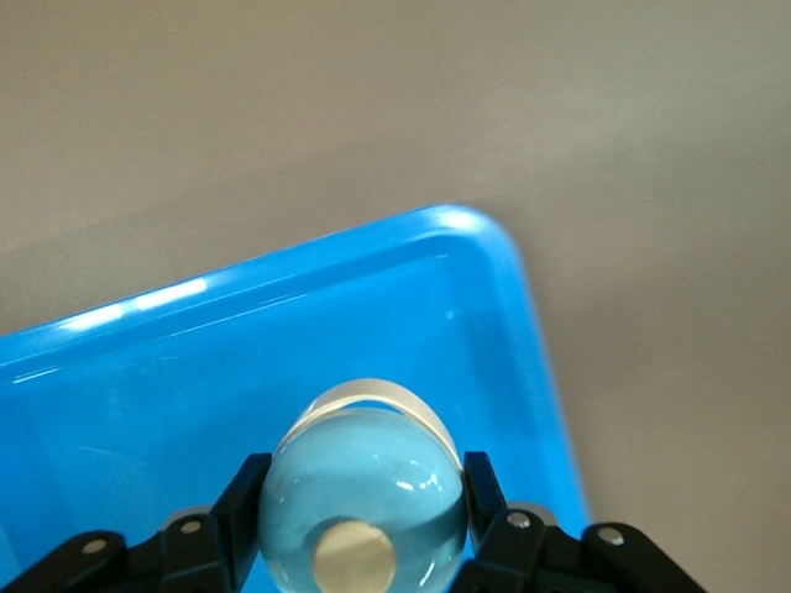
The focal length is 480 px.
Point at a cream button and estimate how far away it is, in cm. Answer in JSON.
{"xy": [355, 560], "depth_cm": 11.5}
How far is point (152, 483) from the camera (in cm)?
26.5
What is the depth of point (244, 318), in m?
0.26
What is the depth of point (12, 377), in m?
0.25
